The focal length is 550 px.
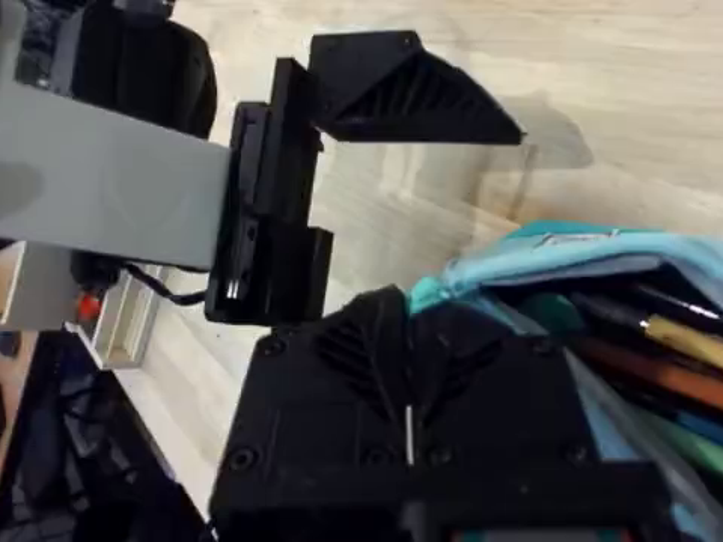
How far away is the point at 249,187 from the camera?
249 millimetres

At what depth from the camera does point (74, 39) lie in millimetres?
265

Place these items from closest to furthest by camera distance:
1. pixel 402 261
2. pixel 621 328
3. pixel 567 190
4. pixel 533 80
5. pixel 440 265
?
pixel 621 328, pixel 567 190, pixel 533 80, pixel 440 265, pixel 402 261

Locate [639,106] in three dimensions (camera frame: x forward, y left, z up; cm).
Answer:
(26.6, -14.0, 8.3)

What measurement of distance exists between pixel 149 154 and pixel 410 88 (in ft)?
0.374

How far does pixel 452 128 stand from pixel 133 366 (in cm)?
53.6

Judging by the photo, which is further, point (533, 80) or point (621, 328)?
point (533, 80)

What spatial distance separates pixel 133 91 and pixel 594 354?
0.246 metres

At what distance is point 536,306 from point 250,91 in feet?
1.338

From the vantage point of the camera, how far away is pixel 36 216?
20.7cm

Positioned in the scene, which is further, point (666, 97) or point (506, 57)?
point (506, 57)

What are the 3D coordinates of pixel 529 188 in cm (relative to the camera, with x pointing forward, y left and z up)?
(30.7, -9.6, 4.7)

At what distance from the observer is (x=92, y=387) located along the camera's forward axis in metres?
2.771

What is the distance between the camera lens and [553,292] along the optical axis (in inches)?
9.34

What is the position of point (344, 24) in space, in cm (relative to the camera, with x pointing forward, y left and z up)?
(45.1, 1.4, 20.2)

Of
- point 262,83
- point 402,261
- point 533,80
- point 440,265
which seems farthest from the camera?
point 262,83

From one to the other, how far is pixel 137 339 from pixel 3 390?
0.970m

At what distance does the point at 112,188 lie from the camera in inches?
8.77

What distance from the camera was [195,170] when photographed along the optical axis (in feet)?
0.796

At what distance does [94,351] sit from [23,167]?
0.505 meters

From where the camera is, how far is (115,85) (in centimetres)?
27.1

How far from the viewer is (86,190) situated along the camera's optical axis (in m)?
0.217

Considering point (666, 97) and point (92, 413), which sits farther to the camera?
point (92, 413)
